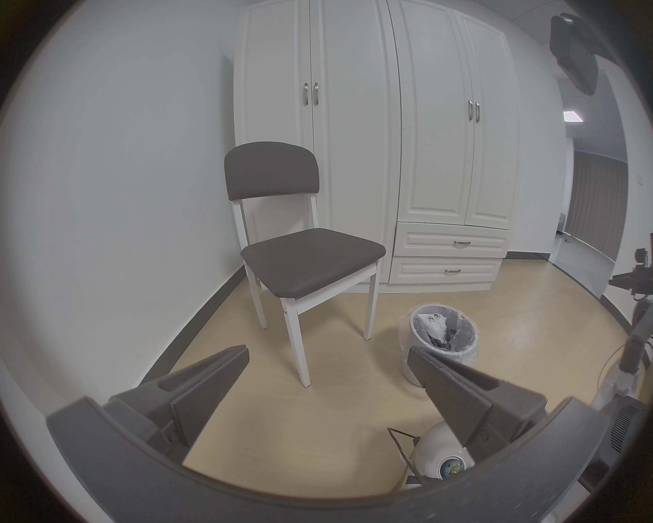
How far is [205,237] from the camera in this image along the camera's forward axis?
2.833 ft

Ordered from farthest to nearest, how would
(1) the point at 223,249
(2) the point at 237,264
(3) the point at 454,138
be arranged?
(2) the point at 237,264 > (1) the point at 223,249 > (3) the point at 454,138

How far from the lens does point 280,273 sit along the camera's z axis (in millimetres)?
415

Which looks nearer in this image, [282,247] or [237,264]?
[282,247]

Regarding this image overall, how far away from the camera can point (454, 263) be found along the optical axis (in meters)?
0.898

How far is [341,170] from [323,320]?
729mm

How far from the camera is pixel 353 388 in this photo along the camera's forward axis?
54.1cm

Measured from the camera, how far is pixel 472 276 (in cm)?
92.7

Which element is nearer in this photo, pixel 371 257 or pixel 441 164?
pixel 371 257

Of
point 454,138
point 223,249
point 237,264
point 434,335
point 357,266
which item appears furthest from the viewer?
point 237,264

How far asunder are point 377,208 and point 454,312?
56.7 cm

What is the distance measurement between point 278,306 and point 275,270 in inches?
24.16

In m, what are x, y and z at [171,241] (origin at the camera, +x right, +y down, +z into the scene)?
(-0.697, -0.094, 0.635)

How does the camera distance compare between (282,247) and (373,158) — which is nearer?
(282,247)

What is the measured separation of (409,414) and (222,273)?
46.17 inches

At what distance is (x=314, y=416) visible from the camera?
45.3 cm

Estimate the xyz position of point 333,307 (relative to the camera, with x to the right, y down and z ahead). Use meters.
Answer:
(0.038, 0.247, 0.957)

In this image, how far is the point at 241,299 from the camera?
3.366 ft

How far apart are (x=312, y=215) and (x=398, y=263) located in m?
0.537

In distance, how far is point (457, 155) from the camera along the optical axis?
65.3 centimetres

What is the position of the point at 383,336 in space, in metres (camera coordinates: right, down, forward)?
(0.262, 0.340, 0.749)

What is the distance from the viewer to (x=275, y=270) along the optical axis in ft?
1.411

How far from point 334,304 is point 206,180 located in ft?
3.325
